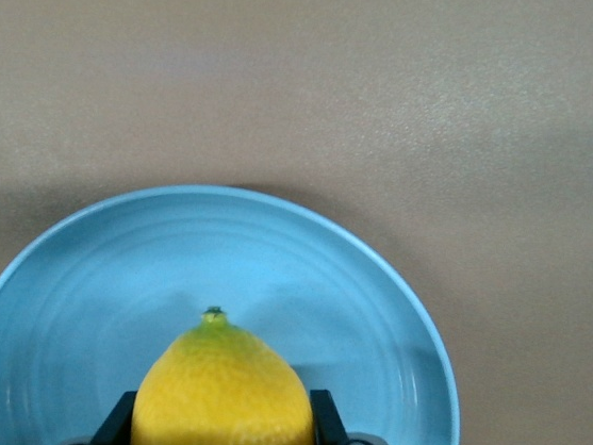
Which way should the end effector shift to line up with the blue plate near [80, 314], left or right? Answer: Left
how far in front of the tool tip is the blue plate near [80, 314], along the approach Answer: 15 millimeters
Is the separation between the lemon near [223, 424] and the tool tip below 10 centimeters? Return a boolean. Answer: True
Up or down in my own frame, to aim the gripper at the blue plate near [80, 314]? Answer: Up
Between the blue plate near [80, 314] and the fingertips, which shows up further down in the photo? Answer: The fingertips
